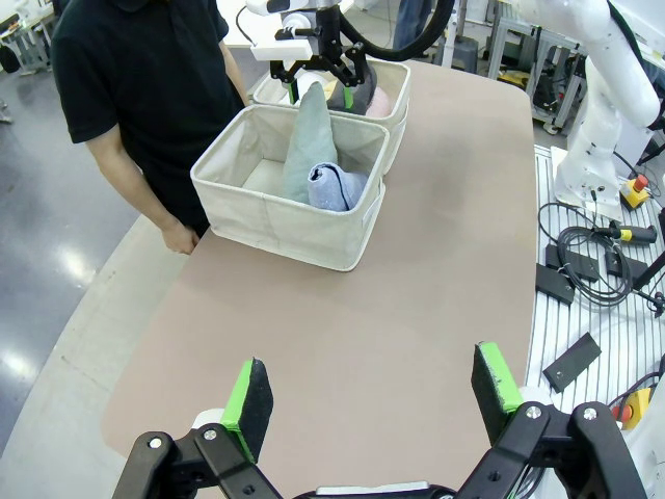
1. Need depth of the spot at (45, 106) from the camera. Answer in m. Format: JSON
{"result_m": 2.781}
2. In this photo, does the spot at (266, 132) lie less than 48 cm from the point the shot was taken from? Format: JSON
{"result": false}
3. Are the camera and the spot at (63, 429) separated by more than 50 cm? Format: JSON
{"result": true}
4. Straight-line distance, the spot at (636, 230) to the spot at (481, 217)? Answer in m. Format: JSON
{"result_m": 0.545}
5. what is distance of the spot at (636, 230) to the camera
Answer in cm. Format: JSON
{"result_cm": 77.5}
